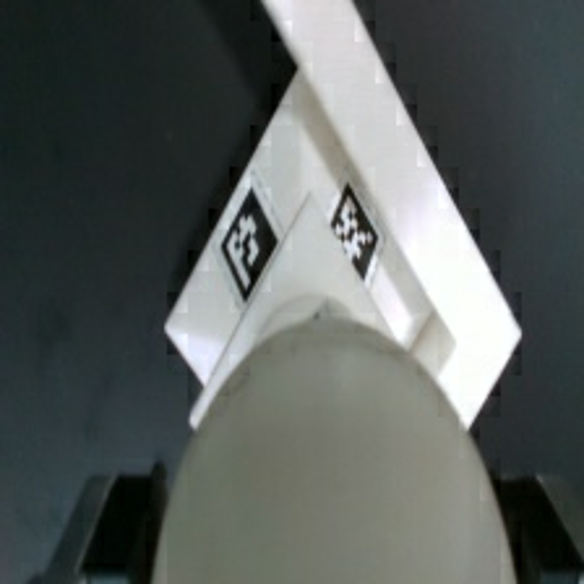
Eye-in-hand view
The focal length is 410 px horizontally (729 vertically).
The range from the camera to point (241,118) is 7.0in.
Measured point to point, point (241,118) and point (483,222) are 4.5in apart.
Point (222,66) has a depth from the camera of 6.9in.
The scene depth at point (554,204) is 7.6in.
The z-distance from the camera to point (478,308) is 6.6in.
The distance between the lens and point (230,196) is 7.2in.
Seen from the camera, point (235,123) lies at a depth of 7.0in.
